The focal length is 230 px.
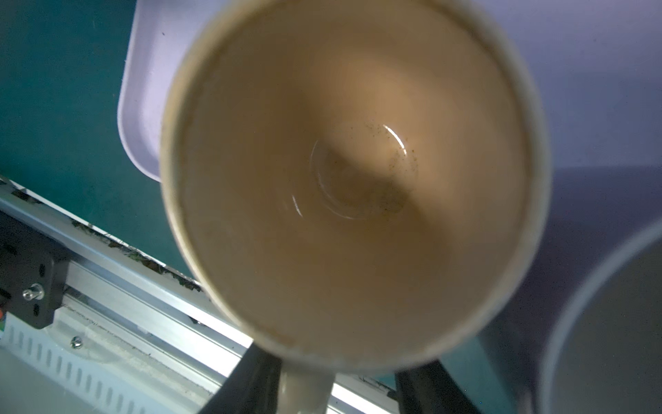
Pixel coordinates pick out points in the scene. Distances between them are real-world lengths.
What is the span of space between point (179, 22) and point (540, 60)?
210mm

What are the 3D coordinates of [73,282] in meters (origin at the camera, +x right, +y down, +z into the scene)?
(-0.213, 0.071, 0.191)

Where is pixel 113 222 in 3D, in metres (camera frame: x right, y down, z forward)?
(-0.168, 0.023, 0.177)

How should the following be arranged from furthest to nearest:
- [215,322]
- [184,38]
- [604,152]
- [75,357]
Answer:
[75,357] → [215,322] → [184,38] → [604,152]

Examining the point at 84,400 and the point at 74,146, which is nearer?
the point at 74,146

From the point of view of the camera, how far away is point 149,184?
0.17m

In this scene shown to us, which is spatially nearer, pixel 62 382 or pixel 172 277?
pixel 172 277

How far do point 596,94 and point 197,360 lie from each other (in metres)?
0.29

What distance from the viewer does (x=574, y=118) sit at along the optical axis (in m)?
0.12

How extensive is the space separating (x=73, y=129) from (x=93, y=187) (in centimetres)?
4.3

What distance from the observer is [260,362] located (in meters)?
0.07

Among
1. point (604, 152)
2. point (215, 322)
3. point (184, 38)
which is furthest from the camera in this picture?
point (215, 322)

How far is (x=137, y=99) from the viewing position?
15.5cm

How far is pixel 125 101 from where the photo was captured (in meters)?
0.15

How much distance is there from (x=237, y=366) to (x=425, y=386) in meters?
0.05

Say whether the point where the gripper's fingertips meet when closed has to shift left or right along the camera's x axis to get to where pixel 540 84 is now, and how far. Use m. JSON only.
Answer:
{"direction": "right", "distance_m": 0.108}

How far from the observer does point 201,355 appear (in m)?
0.17

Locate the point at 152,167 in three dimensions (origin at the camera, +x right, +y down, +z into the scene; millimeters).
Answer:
(-123, -15, 159)

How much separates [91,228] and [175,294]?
8.5 centimetres

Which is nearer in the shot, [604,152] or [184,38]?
[604,152]

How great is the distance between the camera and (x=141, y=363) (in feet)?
0.60

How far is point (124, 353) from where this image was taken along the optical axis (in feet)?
0.61

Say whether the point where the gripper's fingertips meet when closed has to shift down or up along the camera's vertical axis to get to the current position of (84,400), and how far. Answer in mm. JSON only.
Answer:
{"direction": "down", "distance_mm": 116}

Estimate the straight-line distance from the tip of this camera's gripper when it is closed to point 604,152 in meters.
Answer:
0.16

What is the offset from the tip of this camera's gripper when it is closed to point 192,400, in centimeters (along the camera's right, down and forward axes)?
(-10.7, 10.1, 8.5)

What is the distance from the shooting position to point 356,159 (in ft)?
0.41

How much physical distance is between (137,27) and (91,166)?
0.10m
